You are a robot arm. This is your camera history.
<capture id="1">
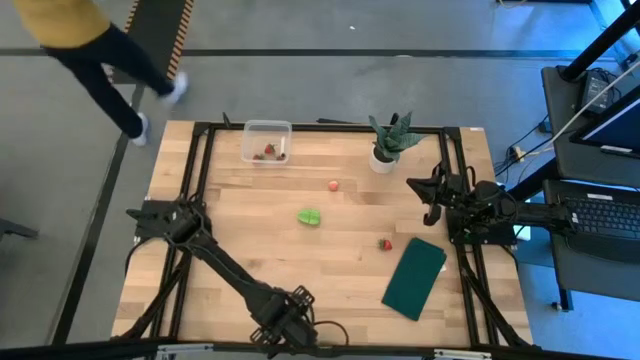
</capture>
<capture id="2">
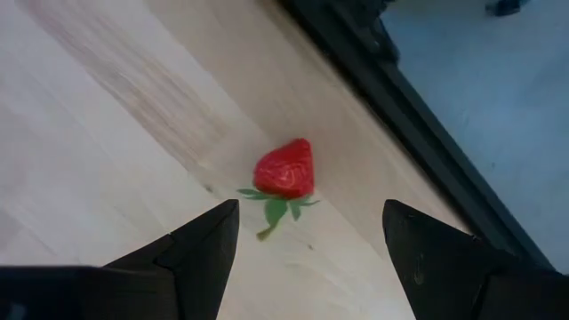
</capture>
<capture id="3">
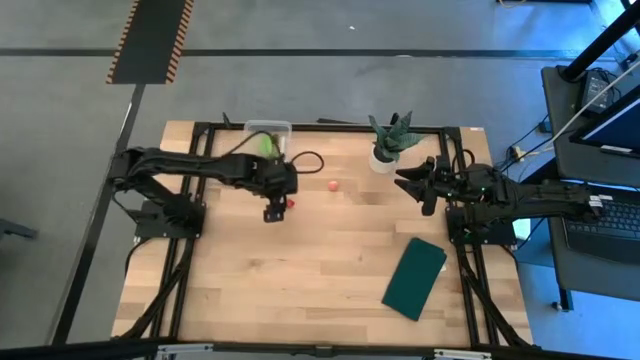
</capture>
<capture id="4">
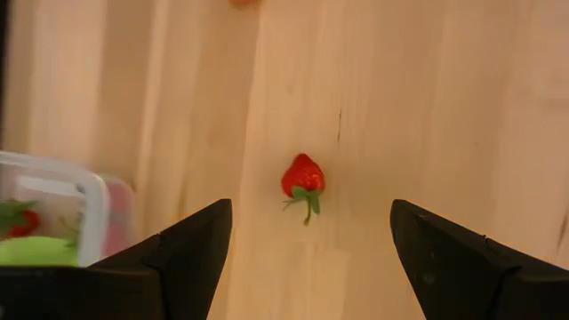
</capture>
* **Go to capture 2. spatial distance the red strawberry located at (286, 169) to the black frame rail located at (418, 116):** 3 inches.
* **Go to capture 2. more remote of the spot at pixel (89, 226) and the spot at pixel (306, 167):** The spot at pixel (89, 226).
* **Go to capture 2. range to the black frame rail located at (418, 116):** 6 inches.
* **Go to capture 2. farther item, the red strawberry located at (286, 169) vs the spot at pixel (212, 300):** The red strawberry located at (286, 169).
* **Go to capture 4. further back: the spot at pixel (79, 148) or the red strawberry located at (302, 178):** The spot at pixel (79, 148).
